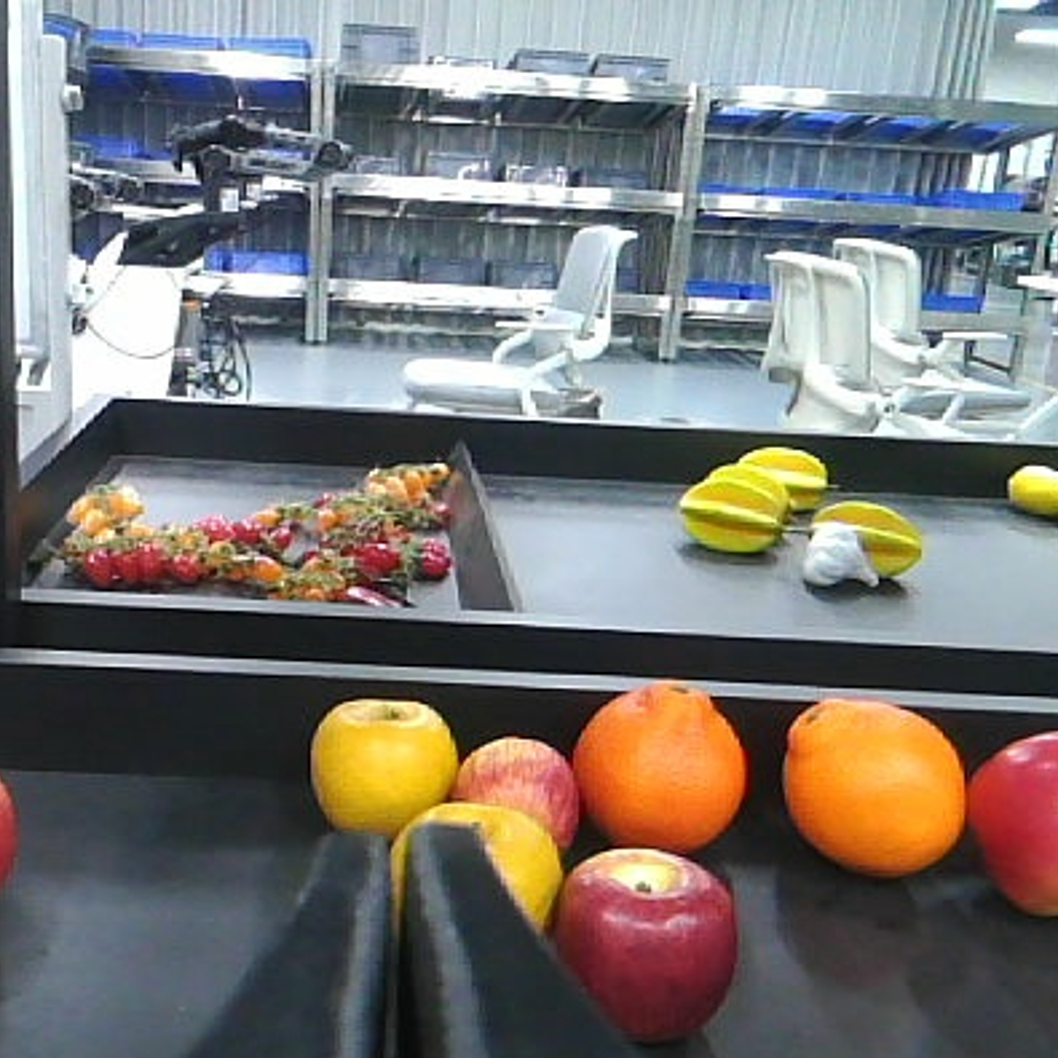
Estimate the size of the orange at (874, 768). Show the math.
Actual span: about 9.0 cm
Endpoints: (874, 703), (874, 874)
Span in pixels = 874 - 703 = 171 px
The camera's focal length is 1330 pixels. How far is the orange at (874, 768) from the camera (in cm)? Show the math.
Distance = focal length * actual span / span in pixels = 1330 * 9.0 / 171 = 70.0 cm
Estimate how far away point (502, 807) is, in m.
0.629
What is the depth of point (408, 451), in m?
1.514
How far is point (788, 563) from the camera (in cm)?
126.4
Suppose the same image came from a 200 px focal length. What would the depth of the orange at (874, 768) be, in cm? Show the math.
Distance = focal length * actual span / span in pixels = 200 * 9.0 / 171 = 10.5 cm
